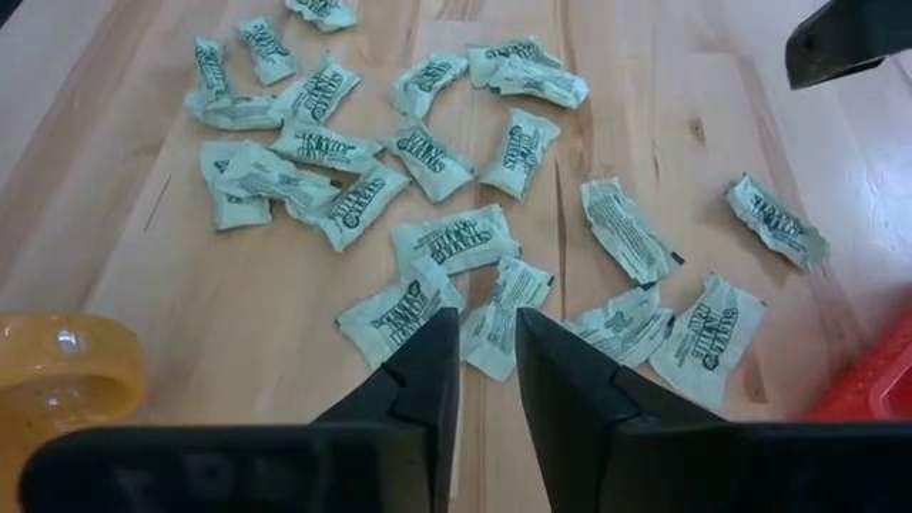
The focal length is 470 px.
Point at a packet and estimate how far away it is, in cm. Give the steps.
Pixel: (533, 133)
Opposite edges: (501, 145), (541, 163)
Apparent span = sqrt((541 - 501)^2 + (163 - 145)^2) = 44 px
Physical span: about 2.4 cm
Distance = focal length * physical span / apparent span = 470 * 2.4 / 44 = 25.6 cm
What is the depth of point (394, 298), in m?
0.213
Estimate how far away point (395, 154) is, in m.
0.253
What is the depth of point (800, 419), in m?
0.199
